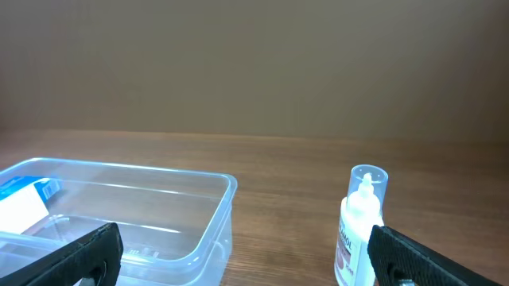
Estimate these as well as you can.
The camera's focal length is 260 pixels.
What distance lies between the bottle and the tips of the gripper?
16.1cm
